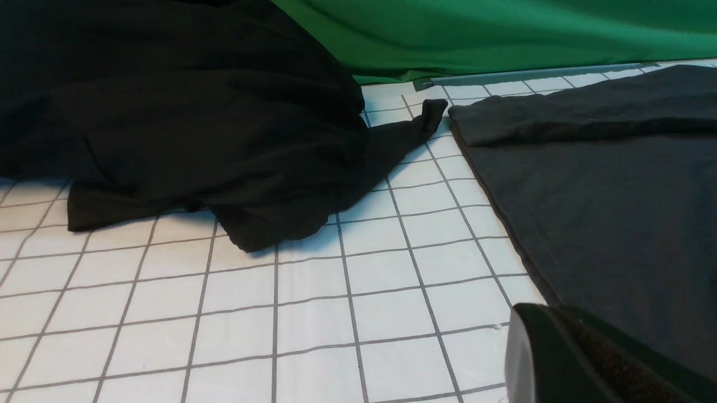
Query: Where along the depth axis is the tablecloth at (313, 313), counting from the camera in centimeters?
Result: approximately 31.6 cm
Query: I'd like the distance from the camera to pixel (91, 238). Measure in centimeters.
Result: approximately 36.2 cm
Query: depth of pixel (591, 203)
Measure in centimeters.
Result: approximately 38.9 cm
Query: What's the camera's distance to pixel (567, 165) in centimeters?
Result: approximately 42.7 cm
Query: I want to know how far pixel (470, 258) is from the camera. Measure in centimeters.
Result: approximately 34.8 cm
Query: In this picture, how far from the camera is pixel (131, 233) in centimeters?
Result: approximately 36.3 cm
Query: What's the distance to pixel (229, 158) from the camera position in centimeters?
Result: approximately 31.3 cm
Query: Distance of pixel (44, 282) from the lens in centimeters?
Result: approximately 33.2 cm
